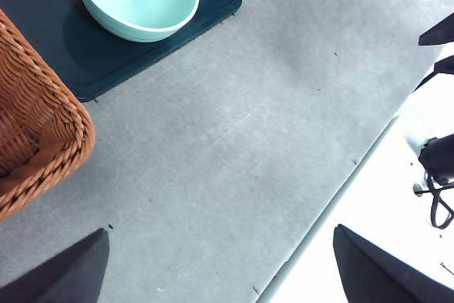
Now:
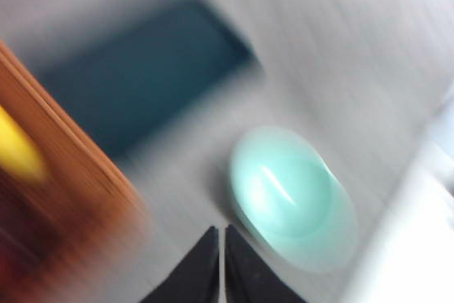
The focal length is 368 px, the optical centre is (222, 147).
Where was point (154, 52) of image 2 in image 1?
out of view
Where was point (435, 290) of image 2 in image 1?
[371, 220]
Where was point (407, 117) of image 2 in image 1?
[371, 48]
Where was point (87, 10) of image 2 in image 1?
out of view
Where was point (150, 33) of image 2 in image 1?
out of view
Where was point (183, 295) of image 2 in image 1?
on the gripper
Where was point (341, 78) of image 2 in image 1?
out of view
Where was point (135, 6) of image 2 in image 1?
out of view
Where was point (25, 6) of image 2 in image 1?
out of view
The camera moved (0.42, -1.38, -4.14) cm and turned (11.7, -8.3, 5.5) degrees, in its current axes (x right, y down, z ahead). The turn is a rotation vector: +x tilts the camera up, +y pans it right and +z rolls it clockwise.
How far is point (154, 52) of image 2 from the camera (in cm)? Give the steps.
Same point in image 1: out of view, so can't triangulate
Estimated depth ~ 52.1 cm
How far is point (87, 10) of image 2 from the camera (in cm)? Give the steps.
Same point in image 1: out of view, so can't triangulate
Estimated depth ~ 52.7 cm
